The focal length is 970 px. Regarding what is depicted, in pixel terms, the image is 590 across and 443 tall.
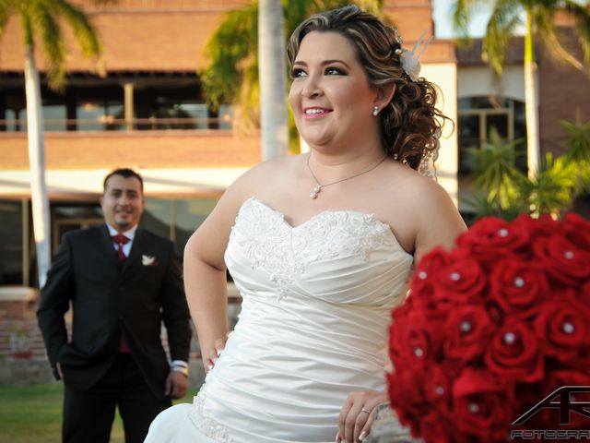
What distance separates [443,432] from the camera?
1632mm

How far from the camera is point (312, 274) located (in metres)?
2.75

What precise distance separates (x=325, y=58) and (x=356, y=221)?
1.61ft

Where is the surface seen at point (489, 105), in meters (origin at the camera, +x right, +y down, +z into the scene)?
(5.83, -3.47, 29.22)

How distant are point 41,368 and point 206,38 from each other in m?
16.0

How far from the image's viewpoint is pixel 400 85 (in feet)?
10.1

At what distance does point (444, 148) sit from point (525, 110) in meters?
4.58

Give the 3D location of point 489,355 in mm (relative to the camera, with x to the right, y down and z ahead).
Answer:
(317, 218, 1583)

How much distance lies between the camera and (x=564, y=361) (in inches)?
62.1

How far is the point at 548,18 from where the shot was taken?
22.2m

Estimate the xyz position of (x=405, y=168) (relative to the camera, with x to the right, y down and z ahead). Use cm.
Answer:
(33, -16, 293)

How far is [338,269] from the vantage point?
8.98 feet

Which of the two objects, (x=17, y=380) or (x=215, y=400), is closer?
(x=215, y=400)

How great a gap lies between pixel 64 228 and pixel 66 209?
1.74ft

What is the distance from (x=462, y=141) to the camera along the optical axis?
29328mm

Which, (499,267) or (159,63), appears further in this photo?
(159,63)

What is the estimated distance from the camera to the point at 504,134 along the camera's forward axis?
29578 mm

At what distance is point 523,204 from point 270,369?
54.6 feet

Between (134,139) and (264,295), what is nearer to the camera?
(264,295)

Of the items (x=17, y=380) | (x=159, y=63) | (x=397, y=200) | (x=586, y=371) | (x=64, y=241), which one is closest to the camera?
(x=586, y=371)

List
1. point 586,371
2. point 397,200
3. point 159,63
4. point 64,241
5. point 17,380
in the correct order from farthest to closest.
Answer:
point 159,63, point 17,380, point 64,241, point 397,200, point 586,371

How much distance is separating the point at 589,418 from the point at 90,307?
15.3ft

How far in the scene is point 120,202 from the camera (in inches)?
241
